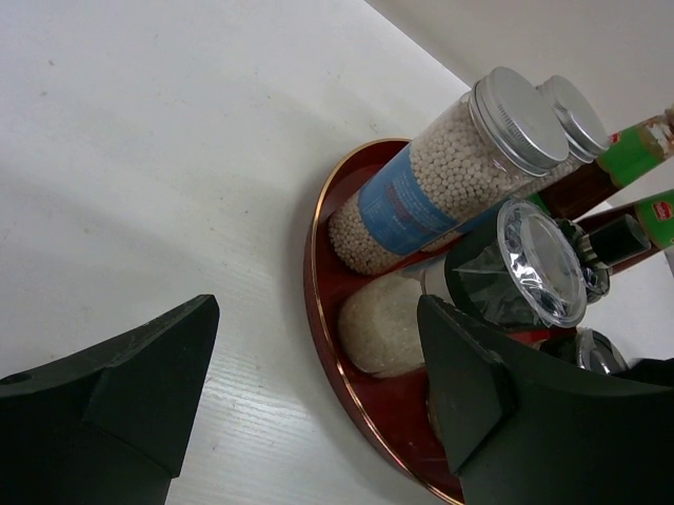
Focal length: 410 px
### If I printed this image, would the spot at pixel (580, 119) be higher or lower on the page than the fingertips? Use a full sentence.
The spot at pixel (580, 119) is higher in the image.

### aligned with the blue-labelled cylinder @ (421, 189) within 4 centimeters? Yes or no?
No

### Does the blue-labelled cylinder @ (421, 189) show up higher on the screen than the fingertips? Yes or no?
Yes.

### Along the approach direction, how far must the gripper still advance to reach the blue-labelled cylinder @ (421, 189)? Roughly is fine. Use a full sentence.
The forward distance from the fingertips along the tool axis to the blue-labelled cylinder @ (421, 189) is 9 centimeters.

